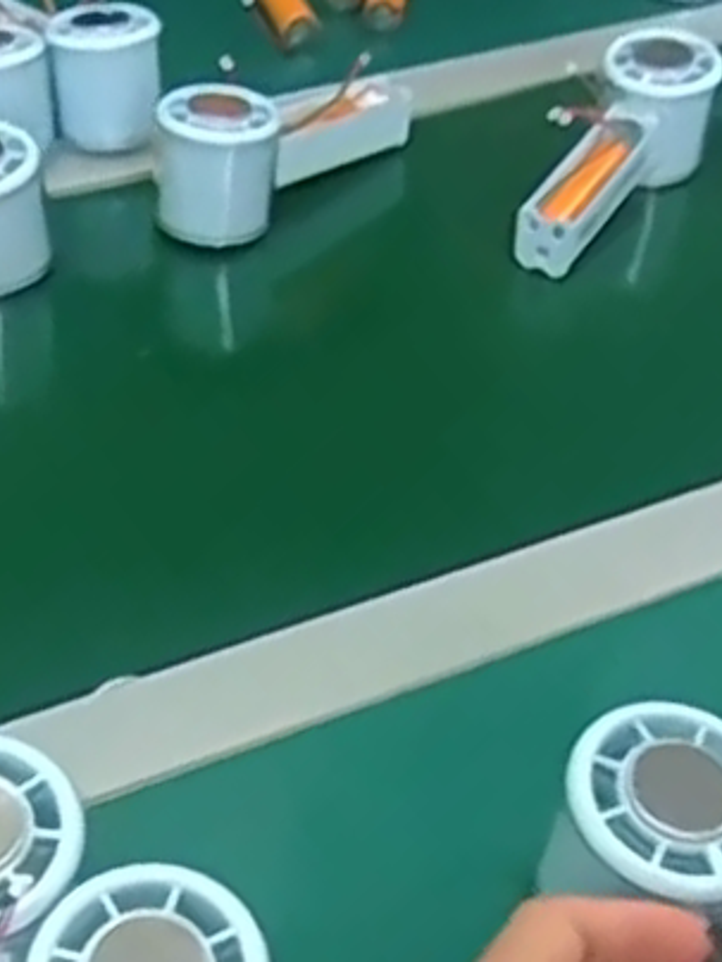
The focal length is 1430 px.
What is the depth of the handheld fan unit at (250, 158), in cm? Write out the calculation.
Edge pixels: (154, 142), (408, 139)
True size ≈ 12.5 cm
Size in the image = √((408 − 154)² + (142 − 139)²) = 254 px
Distance from the camera = focal length × true size / size in the image = 1430 × 12.5 / 254 = 70.4 cm
